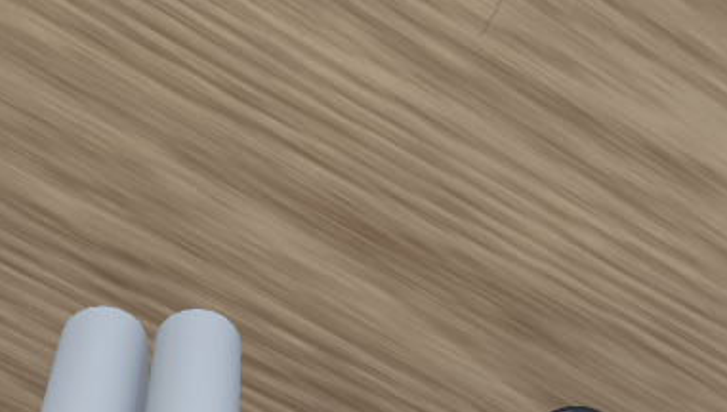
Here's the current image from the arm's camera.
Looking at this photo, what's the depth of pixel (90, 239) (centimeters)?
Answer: About 22.3 centimeters.
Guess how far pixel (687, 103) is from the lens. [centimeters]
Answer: It's 22.1 centimeters away.
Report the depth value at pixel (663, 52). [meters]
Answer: 0.216 meters or so.
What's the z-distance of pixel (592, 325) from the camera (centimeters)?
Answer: 24.0 centimeters from the camera.
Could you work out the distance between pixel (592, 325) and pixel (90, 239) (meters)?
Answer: It comes to 0.100 meters.
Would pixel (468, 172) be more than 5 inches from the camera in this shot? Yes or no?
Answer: yes
